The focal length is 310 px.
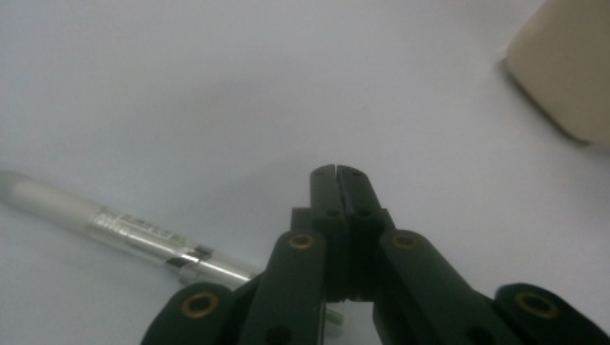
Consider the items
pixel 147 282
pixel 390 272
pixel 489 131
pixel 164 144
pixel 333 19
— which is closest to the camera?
pixel 390 272

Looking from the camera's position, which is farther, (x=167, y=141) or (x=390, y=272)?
(x=167, y=141)

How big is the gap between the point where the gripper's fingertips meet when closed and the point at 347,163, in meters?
0.036

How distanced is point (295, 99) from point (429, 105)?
0.074m

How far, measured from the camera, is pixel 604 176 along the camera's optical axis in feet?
0.540

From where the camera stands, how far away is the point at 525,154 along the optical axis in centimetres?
16.3

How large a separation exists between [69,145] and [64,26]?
75 mm

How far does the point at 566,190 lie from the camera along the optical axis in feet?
0.512

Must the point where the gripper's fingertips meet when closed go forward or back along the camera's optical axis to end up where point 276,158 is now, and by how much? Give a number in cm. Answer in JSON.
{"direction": "forward", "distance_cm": 2.8}

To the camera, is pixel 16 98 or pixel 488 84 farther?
pixel 488 84

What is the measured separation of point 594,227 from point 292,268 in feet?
0.549

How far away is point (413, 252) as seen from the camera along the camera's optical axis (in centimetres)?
6.5

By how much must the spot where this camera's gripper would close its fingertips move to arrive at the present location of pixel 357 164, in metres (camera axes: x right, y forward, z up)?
(0.014, 0.033, 0.010)

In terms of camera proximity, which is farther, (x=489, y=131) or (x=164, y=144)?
(x=489, y=131)

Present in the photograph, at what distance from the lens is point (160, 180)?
0.128m

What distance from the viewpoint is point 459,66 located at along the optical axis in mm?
189

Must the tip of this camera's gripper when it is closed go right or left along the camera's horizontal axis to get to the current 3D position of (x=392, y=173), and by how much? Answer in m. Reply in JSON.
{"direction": "right", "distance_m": 0.031}

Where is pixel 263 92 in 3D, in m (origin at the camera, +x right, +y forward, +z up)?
(-0.020, 0.157, 0.040)

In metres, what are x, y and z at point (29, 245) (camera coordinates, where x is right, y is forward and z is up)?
(-0.098, 0.110, -0.026)

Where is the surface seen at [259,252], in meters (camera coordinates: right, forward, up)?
(-0.017, 0.120, -0.031)

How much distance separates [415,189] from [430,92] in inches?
2.53

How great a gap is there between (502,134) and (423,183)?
0.203ft

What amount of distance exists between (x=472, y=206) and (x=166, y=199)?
13.5 cm

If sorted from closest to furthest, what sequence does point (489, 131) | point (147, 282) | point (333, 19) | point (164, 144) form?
point (147, 282) < point (164, 144) < point (489, 131) < point (333, 19)

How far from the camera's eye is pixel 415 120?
16.4 centimetres

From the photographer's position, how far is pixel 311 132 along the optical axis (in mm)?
150

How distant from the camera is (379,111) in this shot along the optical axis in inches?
6.41
